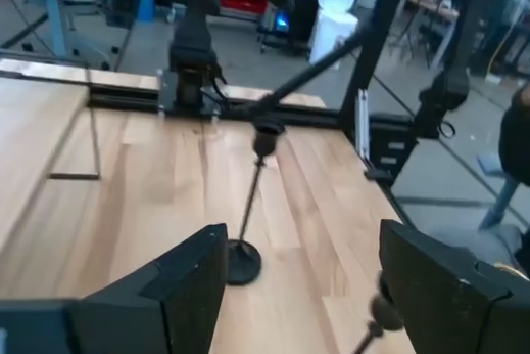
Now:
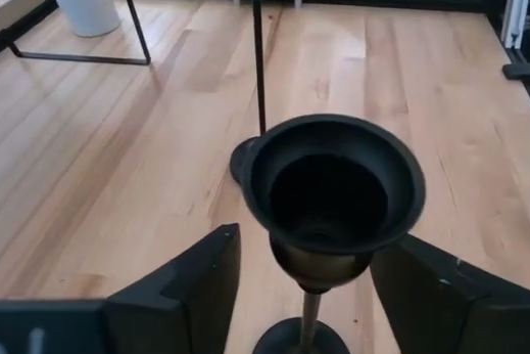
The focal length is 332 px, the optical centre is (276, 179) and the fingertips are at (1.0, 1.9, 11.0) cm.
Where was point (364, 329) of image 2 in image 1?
out of view
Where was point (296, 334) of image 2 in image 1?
out of view
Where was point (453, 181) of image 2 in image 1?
[359, 257]
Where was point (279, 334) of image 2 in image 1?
out of view
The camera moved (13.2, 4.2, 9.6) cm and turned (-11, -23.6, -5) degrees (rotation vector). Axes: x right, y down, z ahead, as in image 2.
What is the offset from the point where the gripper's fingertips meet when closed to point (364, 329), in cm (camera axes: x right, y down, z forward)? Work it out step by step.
In image 1: out of view, so can't triangulate
Depth by eye ≈ 23.4 cm
Right of the camera = (x − centre x) × depth ÷ focal length = (364 − 276) × 23.4 ÷ 332 = 6.2 cm
Down from the camera = (y − centre y) × depth ÷ focal length = (329 − 179) × 23.4 ÷ 332 = 10.6 cm
From the fingertips = (right, down, depth) − fingertips = (6.2, 10.6, 23.4) − (1.0, 1.9, 11.0) = (5.2, 8.7, 12.4) cm
Between the fingers? no
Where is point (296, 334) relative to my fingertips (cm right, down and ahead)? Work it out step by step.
In image 1: out of view, so can't triangulate
Depth by eye ≈ 22.4 cm
Right of the camera = (x − centre x) × depth ÷ focal length = (296 − 276) × 22.4 ÷ 332 = 1.3 cm
Down from the camera = (y − centre y) × depth ÷ focal length = (334 − 179) × 22.4 ÷ 332 = 10.5 cm
From the fingertips = (right, down, depth) − fingertips = (1.3, 10.5, 22.4) − (1.0, 1.9, 11.0) = (0.3, 8.6, 11.4) cm
Between the fingers? no
